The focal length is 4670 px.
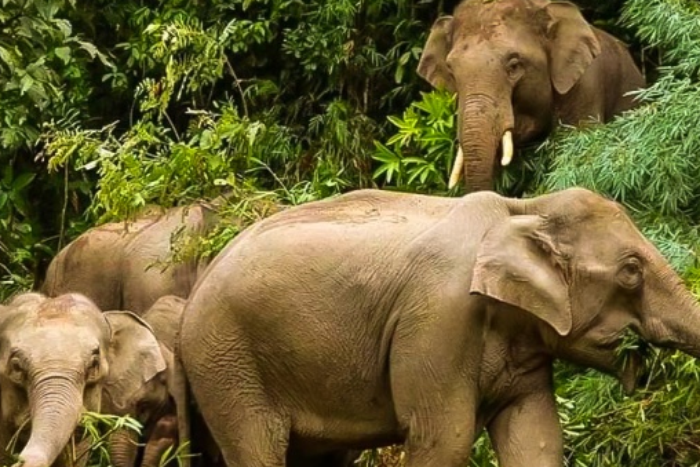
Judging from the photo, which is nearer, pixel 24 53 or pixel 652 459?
pixel 652 459

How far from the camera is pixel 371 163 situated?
23770mm

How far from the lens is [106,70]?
26015mm

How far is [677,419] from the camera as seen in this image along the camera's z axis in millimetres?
18410

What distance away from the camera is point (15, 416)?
1668 cm

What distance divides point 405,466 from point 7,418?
144 cm

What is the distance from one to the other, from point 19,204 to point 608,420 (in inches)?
242

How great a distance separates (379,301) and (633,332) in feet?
3.08

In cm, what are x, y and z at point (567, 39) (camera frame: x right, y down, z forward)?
(107, -95, 2292)

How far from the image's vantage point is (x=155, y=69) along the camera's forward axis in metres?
25.1

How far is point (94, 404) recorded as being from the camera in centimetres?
1655

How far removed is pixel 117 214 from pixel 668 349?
5.22 metres

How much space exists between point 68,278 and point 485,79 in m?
2.20

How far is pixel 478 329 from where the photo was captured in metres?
16.5

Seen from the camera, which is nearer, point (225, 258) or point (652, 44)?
point (225, 258)

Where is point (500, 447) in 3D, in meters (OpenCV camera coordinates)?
(0.54, 0.77, 16.83)

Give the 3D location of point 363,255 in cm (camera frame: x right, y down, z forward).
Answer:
(5, 8, 1709)

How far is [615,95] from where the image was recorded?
925 inches

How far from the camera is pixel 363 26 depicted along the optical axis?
81.1 feet

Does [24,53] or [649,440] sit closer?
[649,440]

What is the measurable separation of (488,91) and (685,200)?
2.12m
